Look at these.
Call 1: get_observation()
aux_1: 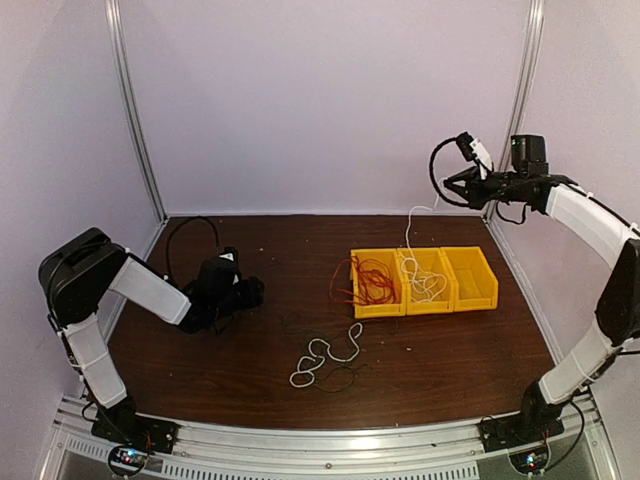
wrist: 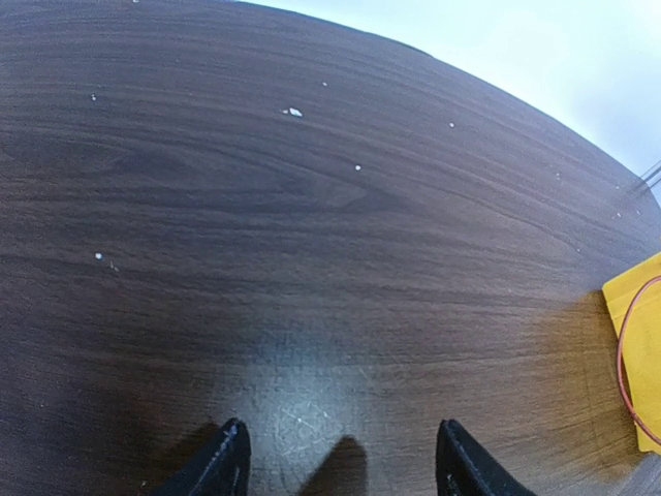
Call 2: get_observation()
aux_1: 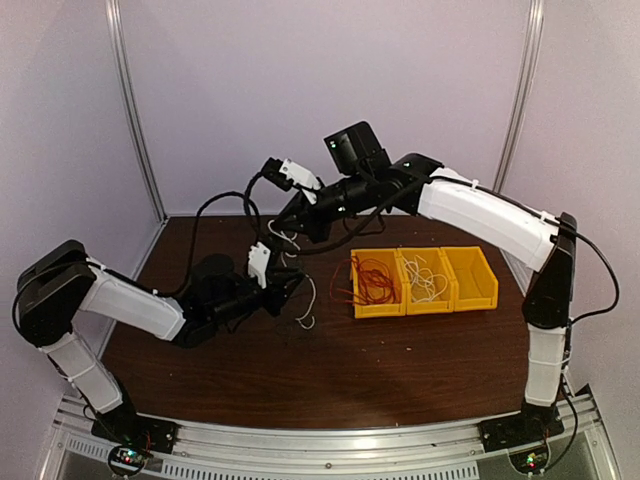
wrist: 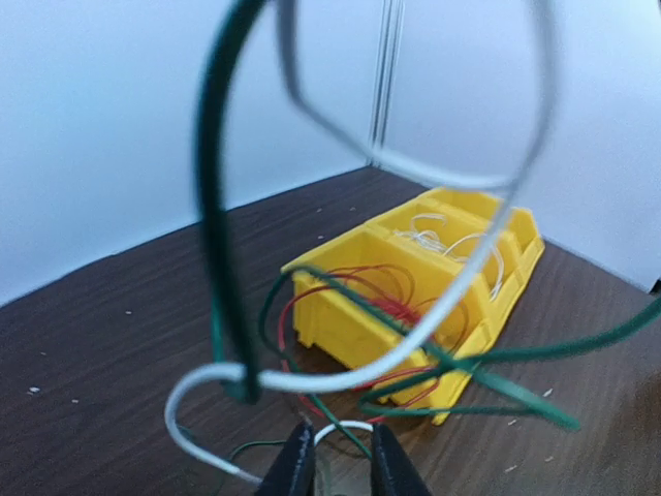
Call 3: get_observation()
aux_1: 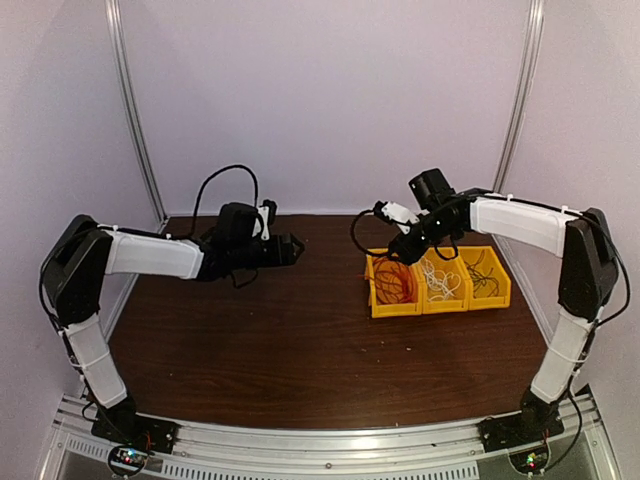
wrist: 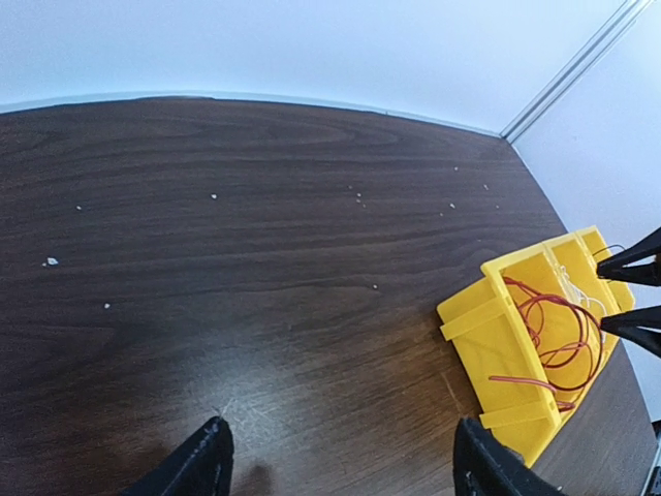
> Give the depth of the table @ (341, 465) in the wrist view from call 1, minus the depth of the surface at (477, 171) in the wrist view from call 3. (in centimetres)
-37.7 centimeters
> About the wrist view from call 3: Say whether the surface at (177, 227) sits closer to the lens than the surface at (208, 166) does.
yep
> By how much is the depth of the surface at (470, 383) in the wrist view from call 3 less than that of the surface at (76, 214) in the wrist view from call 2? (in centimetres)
9.7 centimeters
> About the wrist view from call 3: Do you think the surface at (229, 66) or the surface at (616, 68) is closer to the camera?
the surface at (229, 66)
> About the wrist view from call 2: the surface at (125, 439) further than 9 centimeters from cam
yep
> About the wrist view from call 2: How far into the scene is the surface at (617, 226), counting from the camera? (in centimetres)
51.5 centimeters
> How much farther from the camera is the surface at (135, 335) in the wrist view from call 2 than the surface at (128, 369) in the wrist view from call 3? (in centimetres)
13.0 centimeters
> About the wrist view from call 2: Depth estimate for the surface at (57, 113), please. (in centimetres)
30.6 centimeters
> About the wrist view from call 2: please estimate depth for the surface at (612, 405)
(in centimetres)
26.9 centimeters
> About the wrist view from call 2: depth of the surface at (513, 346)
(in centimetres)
34.4 centimeters
